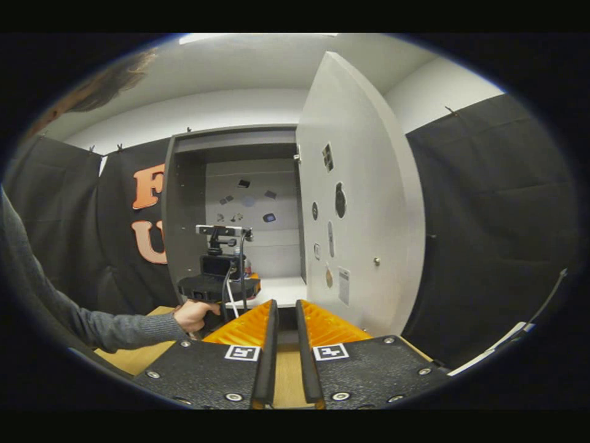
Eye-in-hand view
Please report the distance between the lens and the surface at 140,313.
~61.2cm.

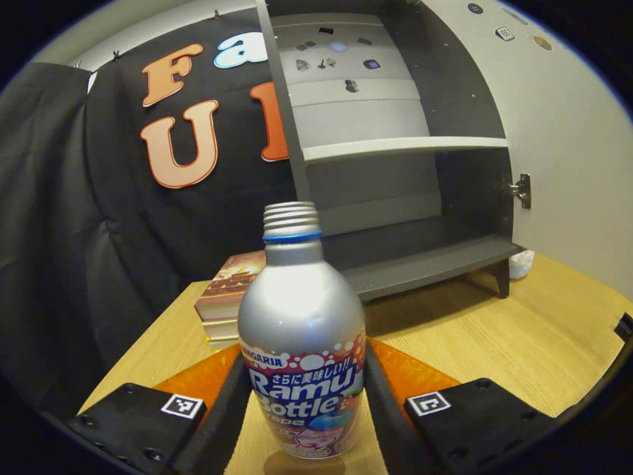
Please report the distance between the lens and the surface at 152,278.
~76.5cm.

